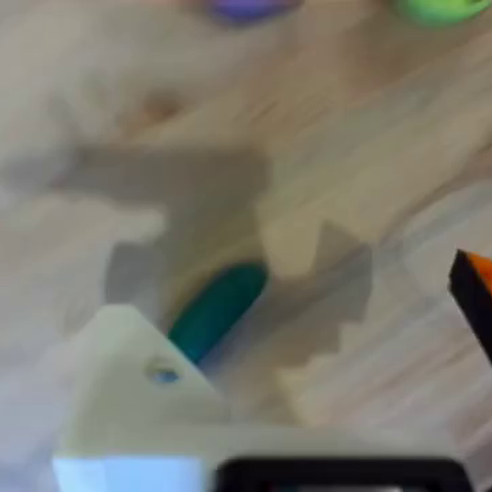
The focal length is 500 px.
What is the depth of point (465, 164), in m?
0.371
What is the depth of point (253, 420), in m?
0.355
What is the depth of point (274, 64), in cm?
33.8
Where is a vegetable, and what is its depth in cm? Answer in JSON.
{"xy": [216, 308], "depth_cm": 31.4}
